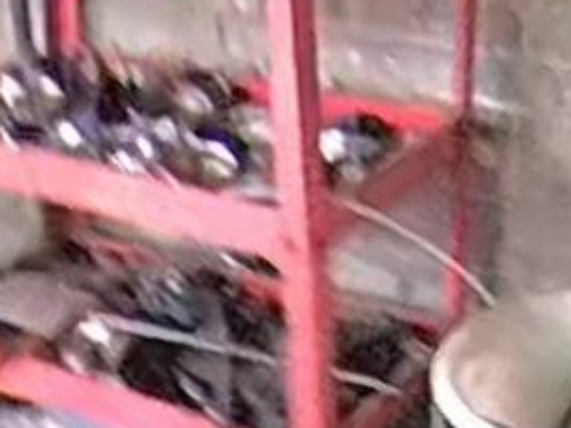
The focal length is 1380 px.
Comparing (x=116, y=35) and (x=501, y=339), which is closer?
(x=501, y=339)

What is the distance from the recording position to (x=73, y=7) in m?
2.15

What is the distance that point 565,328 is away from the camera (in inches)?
64.83

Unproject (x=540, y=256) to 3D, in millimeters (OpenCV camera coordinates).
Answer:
(384, 64, 2068)

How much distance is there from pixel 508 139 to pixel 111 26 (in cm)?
63.6

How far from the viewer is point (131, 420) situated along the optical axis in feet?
6.23

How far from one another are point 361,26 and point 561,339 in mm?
597

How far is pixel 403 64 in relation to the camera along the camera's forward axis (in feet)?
6.40

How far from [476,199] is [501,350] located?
391 mm

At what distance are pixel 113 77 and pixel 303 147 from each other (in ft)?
2.06

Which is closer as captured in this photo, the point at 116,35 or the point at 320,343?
the point at 320,343

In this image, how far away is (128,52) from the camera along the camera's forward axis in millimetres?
2128

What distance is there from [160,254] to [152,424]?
1.275ft

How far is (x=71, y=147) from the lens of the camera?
1810 mm

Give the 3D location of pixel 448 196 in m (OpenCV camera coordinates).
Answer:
(0.243, -0.025, 2.051)

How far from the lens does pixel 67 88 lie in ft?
6.41

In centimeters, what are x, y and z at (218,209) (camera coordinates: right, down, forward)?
(-7.8, -0.5, 161.2)

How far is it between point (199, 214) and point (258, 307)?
532 millimetres

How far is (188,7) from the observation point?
203.0 centimetres

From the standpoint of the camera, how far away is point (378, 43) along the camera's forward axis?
6.467ft

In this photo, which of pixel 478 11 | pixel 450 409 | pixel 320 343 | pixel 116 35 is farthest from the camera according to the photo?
pixel 116 35

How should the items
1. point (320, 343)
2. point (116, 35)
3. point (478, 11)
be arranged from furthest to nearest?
point (116, 35) → point (478, 11) → point (320, 343)
